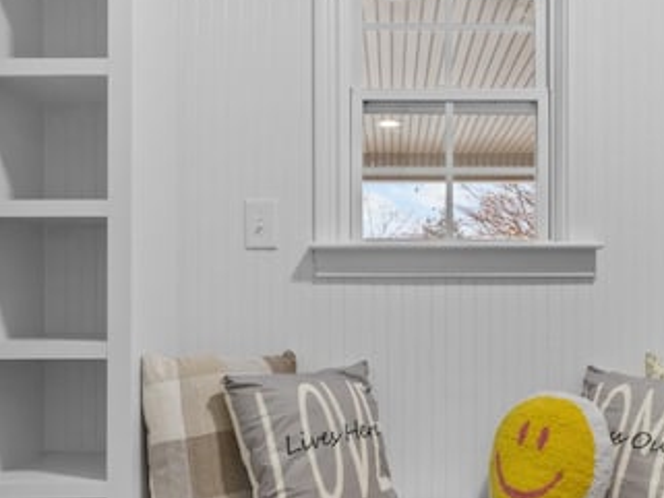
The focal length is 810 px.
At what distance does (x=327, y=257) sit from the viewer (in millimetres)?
2152

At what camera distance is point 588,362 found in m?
2.06

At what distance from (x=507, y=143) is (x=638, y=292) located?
1.79 ft

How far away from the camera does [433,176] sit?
2243 mm

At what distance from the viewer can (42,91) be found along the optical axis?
2101mm

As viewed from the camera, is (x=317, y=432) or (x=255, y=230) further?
(x=255, y=230)

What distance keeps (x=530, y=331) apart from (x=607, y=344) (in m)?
0.21

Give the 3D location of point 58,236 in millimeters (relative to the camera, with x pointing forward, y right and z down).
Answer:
(2252, -697, -28)

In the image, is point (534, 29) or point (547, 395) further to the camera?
point (534, 29)

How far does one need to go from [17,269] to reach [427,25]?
4.03 feet

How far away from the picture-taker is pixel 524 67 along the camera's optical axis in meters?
2.23

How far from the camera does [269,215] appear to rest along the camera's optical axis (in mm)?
2191

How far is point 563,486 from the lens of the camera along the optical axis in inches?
64.2

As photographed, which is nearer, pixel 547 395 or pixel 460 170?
pixel 547 395

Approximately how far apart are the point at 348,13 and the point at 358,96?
224 mm

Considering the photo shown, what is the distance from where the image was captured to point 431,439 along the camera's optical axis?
82.7 inches

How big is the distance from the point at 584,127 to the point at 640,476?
0.93 meters

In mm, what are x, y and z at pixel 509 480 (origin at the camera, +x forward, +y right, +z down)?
(1751, 398, 520)

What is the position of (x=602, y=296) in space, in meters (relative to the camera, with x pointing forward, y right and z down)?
(2.06, 0.72, 0.12)

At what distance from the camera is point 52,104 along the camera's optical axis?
2239mm

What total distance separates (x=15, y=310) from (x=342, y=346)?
78 centimetres
